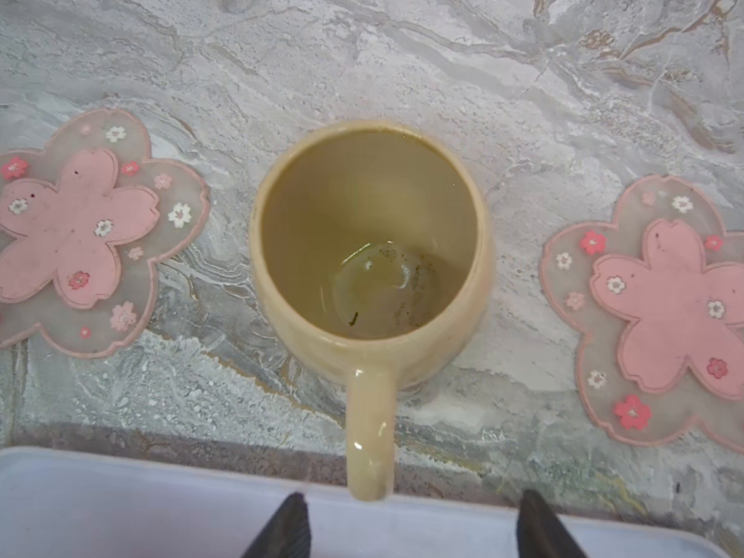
fingertips to the tray located at 6,557, forward component along the gripper's axis only? (Unit: inches) Reply in plain English.
=> The along-axis distance from the fingertips to the tray located at 6,557 works out to 2.3 inches.
In the image from the wrist camera, what shift lines the gripper up on the tray located at 6,557? (Unit: inches) Reply in plain English.
=> To center the tray located at 6,557 on the tool axis, the gripper moves 7.5 inches to the left and 4.3 inches down.
